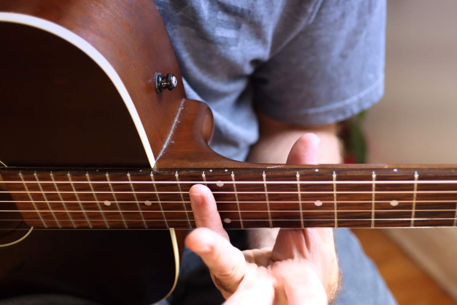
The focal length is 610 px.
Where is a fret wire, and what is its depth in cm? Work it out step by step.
Location: (182, 199)
Edges: (176, 170), (190, 228)
Apparent size = sqrt((190 - 176)^2 + (228 - 170)^2) = 60 px
Real size: about 5.3 cm
Depth = focal length * real size / apparent size = 610 * 5.3 / 60 = 53.9 cm
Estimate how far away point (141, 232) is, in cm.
58.2
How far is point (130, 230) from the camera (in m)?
0.584
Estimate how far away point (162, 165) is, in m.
0.539
